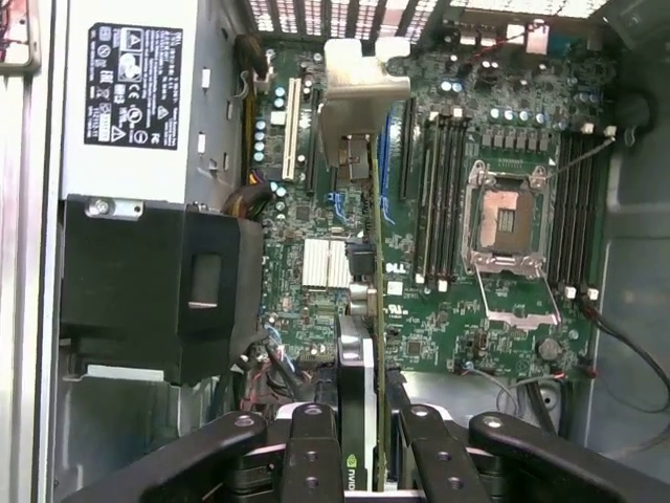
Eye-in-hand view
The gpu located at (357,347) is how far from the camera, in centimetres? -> 13.8 cm.
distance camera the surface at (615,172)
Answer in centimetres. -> 36.6 cm.
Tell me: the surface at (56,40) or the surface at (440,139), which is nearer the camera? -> The surface at (56,40).
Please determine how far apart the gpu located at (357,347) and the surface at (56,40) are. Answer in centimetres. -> 22.2 cm.
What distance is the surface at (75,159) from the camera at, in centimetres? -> 21.8 cm.
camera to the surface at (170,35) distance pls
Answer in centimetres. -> 21.6 cm.
